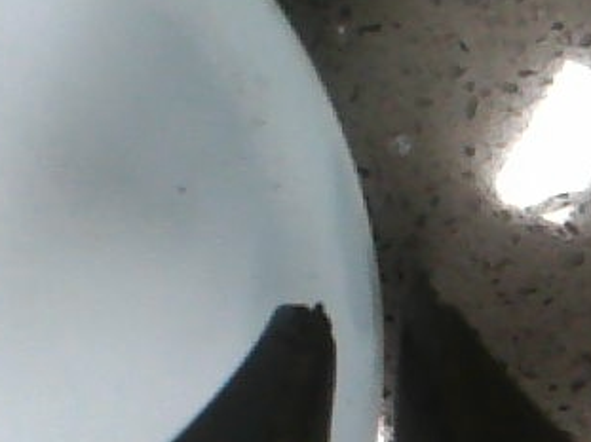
### Where along the depth axis is point (31,97), counting from the camera?
[1] 14.9 cm
[2] 7.8 cm
1

### For this image, determine the depth of point (400,190).
[1] 15.2 cm
[2] 8.4 cm
1

### I want to know how far point (464,52) is from point (265,181).
[1] 3.8 cm
[2] 5.4 cm
1

### Say the depth of point (356,397).
[1] 10.3 cm
[2] 14.4 cm
2

### What's the camera's distance to point (109,331)?
[1] 15.3 cm
[2] 8.0 cm
1

### distance from point (400,190) to point (379,408)?
[1] 1.7 cm
[2] 3.5 cm
2

### What's the depth of point (265,181) in this frame?
[1] 14.3 cm
[2] 20.1 cm
[3] 10.1 cm
[4] 28.3 cm
1

